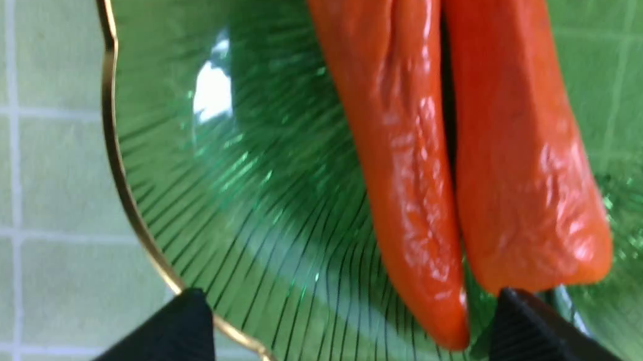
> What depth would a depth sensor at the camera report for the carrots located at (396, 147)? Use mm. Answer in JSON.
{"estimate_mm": 149}
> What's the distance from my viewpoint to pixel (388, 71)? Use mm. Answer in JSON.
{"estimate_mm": 143}
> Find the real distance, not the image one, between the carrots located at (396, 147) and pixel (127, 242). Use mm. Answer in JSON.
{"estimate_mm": 92}
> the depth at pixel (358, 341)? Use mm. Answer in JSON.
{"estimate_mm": 173}
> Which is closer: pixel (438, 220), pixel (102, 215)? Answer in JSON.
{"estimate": "pixel (438, 220)"}
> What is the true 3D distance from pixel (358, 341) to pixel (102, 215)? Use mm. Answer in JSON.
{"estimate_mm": 90}
